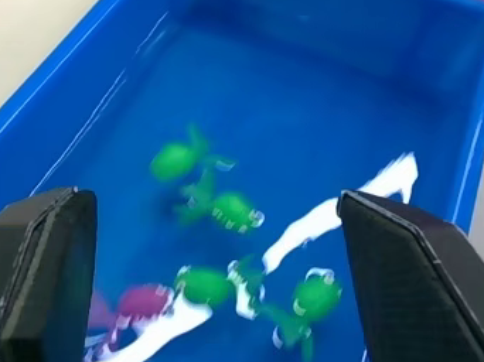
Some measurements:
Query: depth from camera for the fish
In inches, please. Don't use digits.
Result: nine inches
